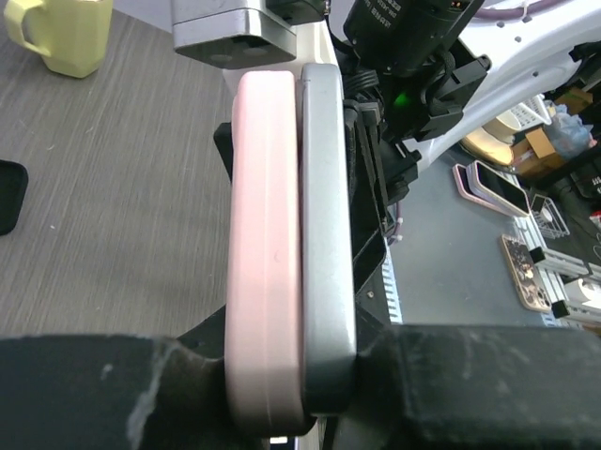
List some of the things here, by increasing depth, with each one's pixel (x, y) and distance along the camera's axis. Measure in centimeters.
1. yellow mug: [70, 37]; 38.6 cm
2. white smartphone: [484, 182]; 73.3 cm
3. plastic bag: [567, 133]; 266.5 cm
4. white plastic basket: [550, 223]; 273.3 cm
5. cardboard box: [534, 157]; 281.2 cm

